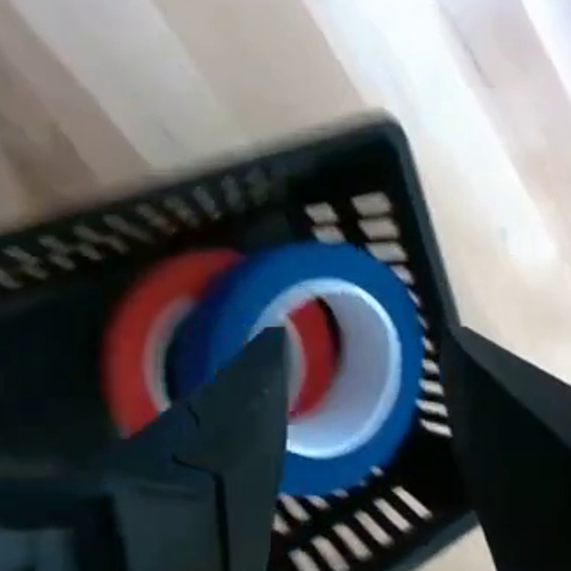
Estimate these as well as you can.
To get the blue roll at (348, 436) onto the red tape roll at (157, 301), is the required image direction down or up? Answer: up
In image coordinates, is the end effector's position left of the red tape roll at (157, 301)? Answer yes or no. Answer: no
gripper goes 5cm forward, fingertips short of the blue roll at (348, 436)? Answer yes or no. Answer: no
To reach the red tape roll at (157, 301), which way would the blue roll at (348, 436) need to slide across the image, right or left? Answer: left
